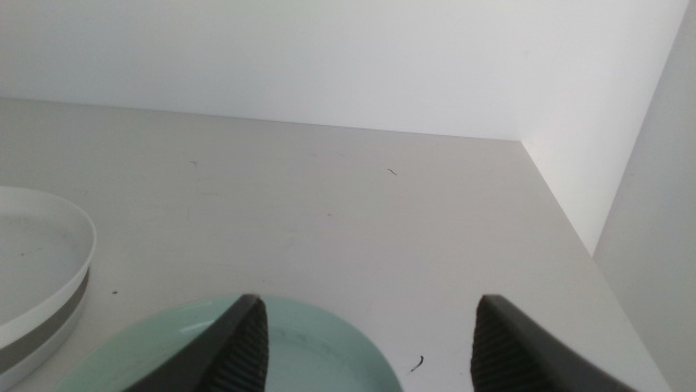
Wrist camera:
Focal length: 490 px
**Question:** What distance is the mint green bowl @ x=308, y=354 from the camera at, in centimeters? Leave out the unit.
**Answer:** 30.9

**Question:** depth from camera for point x=606, y=143
[centimeters] Leave out the unit.
**Answer:** 61.6

**Question:** Please determine how far apart point x=29, y=121 and point x=412, y=48 are. [centimeters] Leave out the unit.
**Answer:** 45.1

**Question:** Determine whether point x=412, y=48 is located at a distance greater than 30 centimetres from the camera.
**Answer:** Yes

**Question:** how about point x=29, y=121, is it farther than 100 centimetres from the camera
**Answer:** No

**Question:** depth check: point x=209, y=266 beyond point x=506, y=137?
**Answer:** No

**Question:** Now find how far point x=209, y=266 is from the mint green bowl @ x=308, y=354. [centimeters] Leave out the unit.
**Answer:** 12.0

